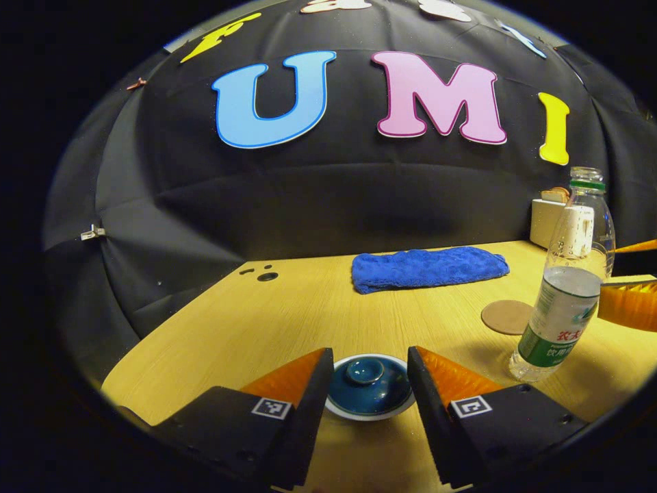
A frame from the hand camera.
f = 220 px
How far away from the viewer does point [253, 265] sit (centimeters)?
I'd estimate 63.6 cm.

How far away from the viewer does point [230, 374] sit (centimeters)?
I'd estimate 20.1 cm.

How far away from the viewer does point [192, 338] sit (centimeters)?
I'd estimate 27.4 cm.

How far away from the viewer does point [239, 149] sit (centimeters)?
I'd estimate 46.9 cm.

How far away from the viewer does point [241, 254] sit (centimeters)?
I'd estimate 62.5 cm.

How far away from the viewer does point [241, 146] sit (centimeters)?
I'd estimate 45.7 cm.

